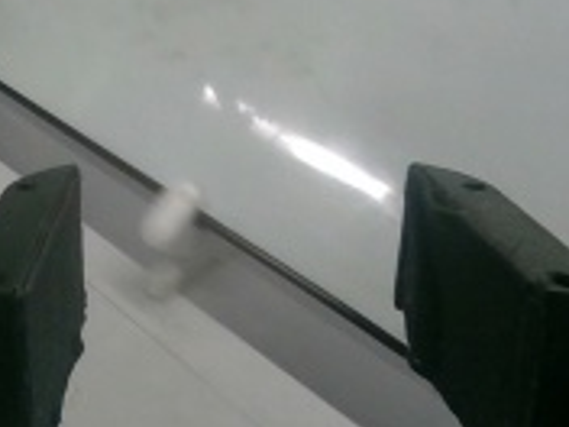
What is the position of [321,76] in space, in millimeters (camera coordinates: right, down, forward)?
(11, -42, 216)

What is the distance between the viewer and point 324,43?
21.9 cm

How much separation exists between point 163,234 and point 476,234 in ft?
0.455

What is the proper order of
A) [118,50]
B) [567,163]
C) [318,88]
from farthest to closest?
[118,50] → [318,88] → [567,163]

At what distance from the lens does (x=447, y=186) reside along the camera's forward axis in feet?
0.316

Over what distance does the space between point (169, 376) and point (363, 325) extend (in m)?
0.059

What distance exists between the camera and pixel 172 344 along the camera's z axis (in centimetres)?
21.7

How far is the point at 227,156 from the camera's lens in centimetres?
21.9

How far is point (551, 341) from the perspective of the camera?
0.076 metres

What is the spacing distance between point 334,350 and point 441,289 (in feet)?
0.445

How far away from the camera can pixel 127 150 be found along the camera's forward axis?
0.758 ft

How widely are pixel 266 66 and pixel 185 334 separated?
0.088 metres

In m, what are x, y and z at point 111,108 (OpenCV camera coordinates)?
(-0.060, -0.036, 0.237)

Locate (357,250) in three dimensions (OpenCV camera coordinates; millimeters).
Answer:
(19, 10, 200)

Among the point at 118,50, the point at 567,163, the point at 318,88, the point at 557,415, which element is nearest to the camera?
the point at 557,415

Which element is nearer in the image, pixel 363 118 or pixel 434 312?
pixel 434 312

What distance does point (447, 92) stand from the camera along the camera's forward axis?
0.203m

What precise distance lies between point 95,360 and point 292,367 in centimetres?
5.9

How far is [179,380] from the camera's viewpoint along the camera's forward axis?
0.208m

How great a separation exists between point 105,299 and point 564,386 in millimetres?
172

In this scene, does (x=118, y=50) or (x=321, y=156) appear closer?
(x=321, y=156)

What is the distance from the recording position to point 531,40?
20.0 cm

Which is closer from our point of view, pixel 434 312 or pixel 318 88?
pixel 434 312
